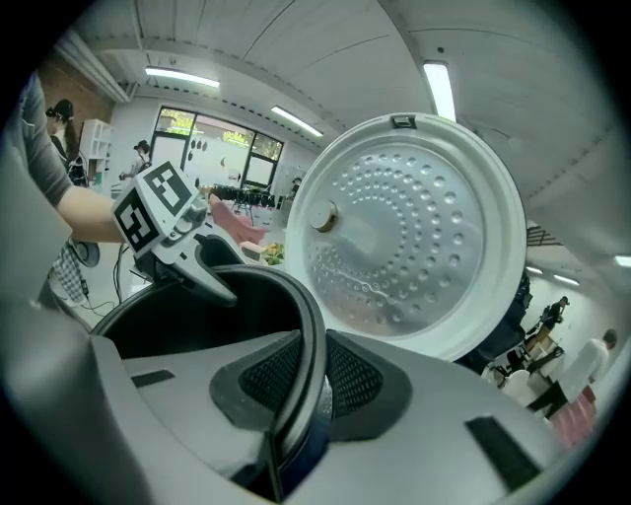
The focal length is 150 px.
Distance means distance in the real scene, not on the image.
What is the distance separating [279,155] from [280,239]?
9.340 ft

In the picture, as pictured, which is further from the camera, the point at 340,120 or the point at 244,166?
the point at 244,166

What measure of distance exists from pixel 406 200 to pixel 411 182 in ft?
0.06

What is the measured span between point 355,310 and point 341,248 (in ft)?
0.24

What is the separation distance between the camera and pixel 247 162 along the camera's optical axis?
3682mm

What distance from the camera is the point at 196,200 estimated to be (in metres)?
0.15

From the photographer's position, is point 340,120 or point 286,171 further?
point 286,171

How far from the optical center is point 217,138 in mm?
2830

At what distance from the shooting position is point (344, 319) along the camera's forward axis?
0.16 m

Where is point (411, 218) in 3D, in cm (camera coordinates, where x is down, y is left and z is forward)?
(-3.6, -8.8, 12.1)

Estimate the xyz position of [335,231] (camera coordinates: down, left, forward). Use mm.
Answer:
(-32, -24, 178)

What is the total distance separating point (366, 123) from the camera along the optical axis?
0.13 meters

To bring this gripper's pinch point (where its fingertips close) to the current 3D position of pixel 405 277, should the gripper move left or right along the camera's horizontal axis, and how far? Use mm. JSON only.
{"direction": "right", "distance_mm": 88}

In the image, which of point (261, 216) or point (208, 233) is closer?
point (208, 233)

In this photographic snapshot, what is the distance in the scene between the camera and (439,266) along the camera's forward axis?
0.335 feet

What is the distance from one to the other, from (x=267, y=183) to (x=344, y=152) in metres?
5.08

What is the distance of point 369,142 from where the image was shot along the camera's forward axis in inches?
5.53

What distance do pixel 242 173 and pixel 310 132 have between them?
7.378ft

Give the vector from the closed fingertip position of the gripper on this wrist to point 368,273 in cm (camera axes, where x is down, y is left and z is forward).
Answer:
(-3.6, -6.1, 4.2)

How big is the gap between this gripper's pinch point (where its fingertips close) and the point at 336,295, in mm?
75

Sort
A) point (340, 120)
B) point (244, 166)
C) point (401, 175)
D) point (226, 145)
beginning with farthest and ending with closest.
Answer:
point (244, 166) > point (226, 145) > point (340, 120) > point (401, 175)

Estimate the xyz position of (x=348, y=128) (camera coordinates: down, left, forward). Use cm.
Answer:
(-282.7, -70.9, 262.2)

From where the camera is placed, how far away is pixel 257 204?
3216 mm

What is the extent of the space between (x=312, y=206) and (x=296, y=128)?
482.7 cm

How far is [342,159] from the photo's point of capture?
16.8 centimetres

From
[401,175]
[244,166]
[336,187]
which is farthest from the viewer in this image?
[244,166]
